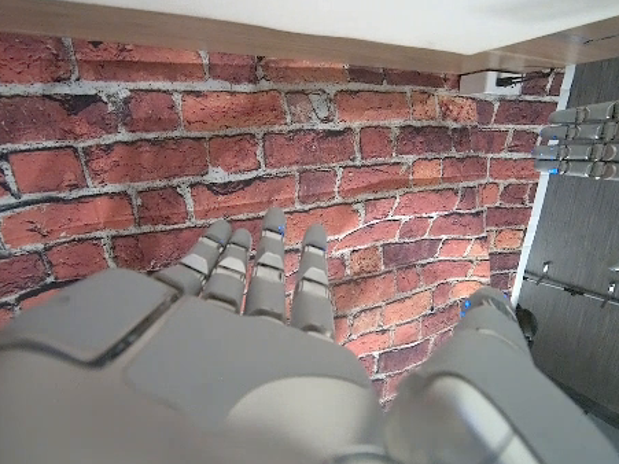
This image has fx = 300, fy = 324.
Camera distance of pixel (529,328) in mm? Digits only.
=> 1145
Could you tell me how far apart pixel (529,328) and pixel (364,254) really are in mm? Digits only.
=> 816
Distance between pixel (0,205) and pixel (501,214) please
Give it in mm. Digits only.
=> 1184
